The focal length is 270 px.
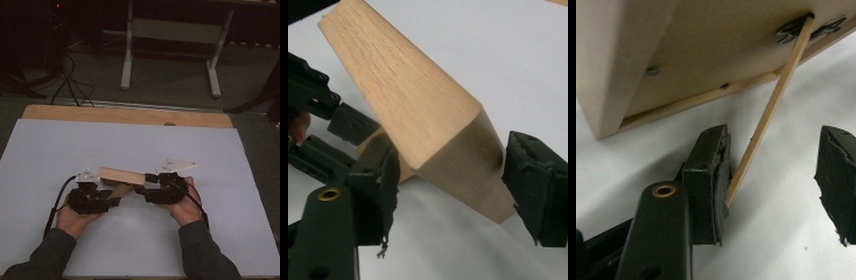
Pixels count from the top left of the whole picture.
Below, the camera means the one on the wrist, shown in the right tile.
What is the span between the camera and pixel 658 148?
136mm

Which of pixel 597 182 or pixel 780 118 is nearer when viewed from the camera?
pixel 597 182

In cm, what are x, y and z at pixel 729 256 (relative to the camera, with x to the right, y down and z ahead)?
(0.6, 5.2, 11.8)

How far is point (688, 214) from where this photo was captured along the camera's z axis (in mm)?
64

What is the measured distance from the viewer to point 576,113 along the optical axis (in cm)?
13.6

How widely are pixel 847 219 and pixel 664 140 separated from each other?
94 mm

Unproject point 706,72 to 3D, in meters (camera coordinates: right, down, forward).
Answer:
(-0.004, -0.029, 0.118)

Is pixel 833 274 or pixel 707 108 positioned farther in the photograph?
pixel 707 108

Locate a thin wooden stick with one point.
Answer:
(769, 112)

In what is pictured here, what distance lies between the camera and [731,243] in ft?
0.40

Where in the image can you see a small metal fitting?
(794, 31)

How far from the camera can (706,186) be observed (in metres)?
0.07

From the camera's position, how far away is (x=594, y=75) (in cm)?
8.3

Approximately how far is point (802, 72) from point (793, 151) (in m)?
0.07

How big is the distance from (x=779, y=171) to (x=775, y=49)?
6.5 centimetres

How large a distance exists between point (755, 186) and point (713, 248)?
0.04 m

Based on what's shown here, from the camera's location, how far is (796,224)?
0.13 meters

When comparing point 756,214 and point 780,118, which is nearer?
point 756,214

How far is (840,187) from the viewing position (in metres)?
0.08
